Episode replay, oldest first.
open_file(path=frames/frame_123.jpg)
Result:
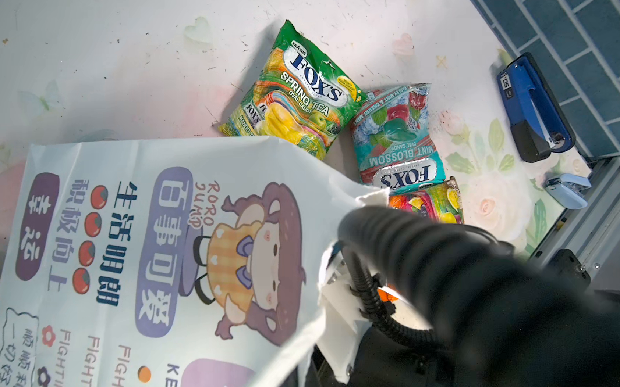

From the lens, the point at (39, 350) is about 13 centimeters away.
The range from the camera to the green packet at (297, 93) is 31 centimeters.
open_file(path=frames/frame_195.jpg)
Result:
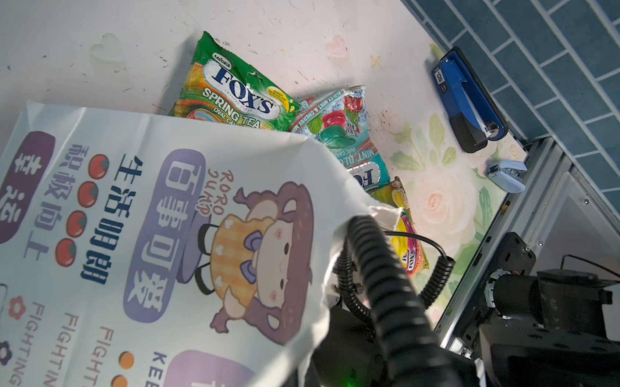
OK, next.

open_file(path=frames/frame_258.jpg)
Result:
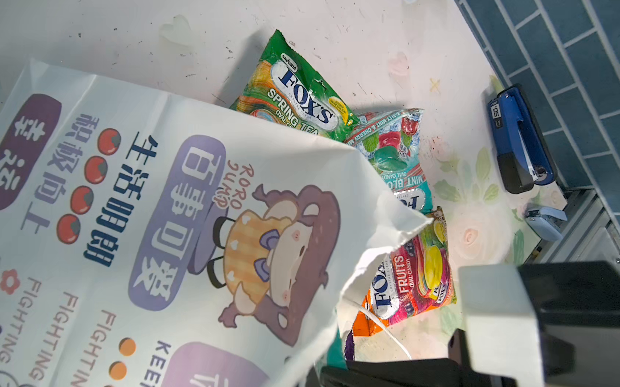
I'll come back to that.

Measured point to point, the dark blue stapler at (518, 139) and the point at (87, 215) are 54 centimeters apart.
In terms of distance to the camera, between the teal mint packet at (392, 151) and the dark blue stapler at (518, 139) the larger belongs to the dark blue stapler.
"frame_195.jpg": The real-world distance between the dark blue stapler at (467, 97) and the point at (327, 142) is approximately 27 centimeters.
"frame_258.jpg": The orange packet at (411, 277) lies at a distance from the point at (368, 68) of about 28 centimeters.
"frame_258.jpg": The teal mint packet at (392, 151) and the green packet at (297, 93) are 13 centimeters apart.
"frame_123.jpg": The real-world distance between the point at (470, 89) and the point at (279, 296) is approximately 47 centimeters.
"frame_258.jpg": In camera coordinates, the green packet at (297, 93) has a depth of 29 centimeters.
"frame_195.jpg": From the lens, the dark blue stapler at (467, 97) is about 43 centimeters away.
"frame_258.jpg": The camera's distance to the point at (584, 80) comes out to 44 centimeters.
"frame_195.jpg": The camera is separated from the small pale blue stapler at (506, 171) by 45 centimeters.
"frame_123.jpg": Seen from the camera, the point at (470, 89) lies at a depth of 44 centimeters.
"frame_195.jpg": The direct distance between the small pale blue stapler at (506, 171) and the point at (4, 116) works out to 68 centimeters.
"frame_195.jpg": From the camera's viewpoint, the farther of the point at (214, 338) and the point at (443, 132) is the point at (443, 132).
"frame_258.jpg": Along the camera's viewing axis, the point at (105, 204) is 14 centimeters out.
